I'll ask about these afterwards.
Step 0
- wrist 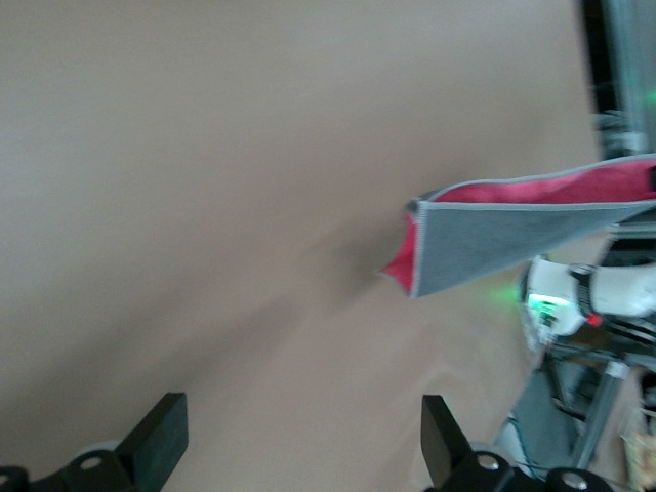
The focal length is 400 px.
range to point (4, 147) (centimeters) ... 36
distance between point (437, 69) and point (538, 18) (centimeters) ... 51
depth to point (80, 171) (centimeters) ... 40
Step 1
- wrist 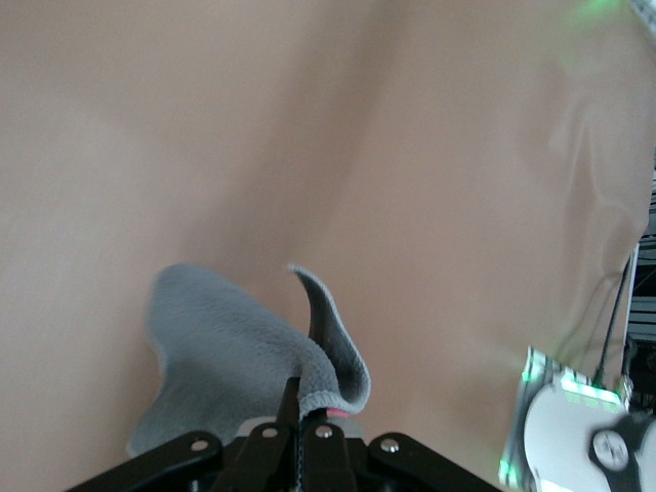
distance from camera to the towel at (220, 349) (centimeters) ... 22
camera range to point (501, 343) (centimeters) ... 58
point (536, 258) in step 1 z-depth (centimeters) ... 63
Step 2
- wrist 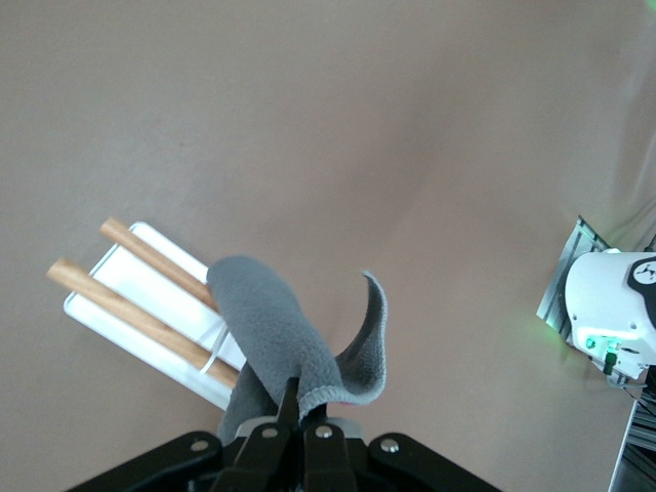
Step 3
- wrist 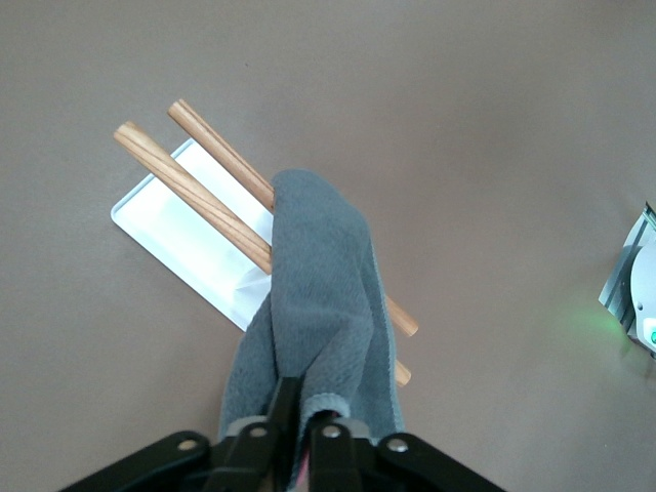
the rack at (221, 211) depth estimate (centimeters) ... 24
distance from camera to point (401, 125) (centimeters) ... 45
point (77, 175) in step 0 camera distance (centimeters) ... 40
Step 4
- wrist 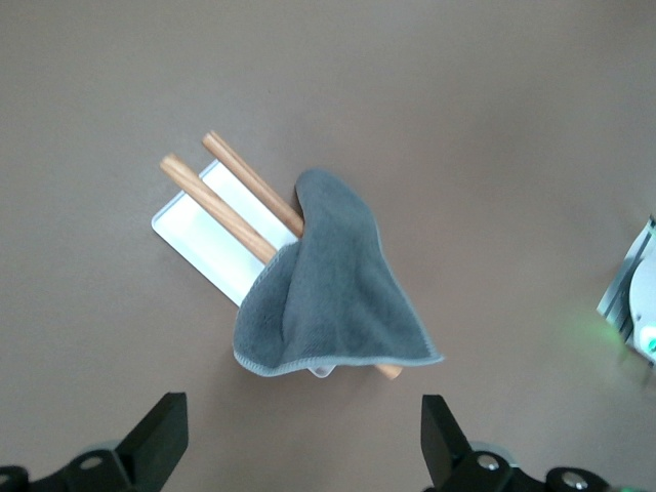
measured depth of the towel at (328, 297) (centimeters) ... 28
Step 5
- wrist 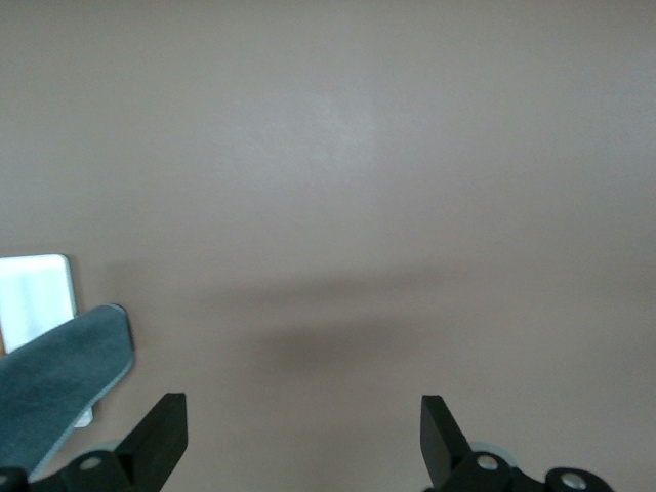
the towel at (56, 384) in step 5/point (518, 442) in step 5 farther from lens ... point (518, 442) in step 5
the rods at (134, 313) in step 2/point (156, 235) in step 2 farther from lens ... point (156, 235) in step 2
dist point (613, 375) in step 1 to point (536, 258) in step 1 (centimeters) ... 28
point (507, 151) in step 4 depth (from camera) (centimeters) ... 54
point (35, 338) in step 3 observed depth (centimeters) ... 30
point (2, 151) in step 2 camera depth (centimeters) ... 36
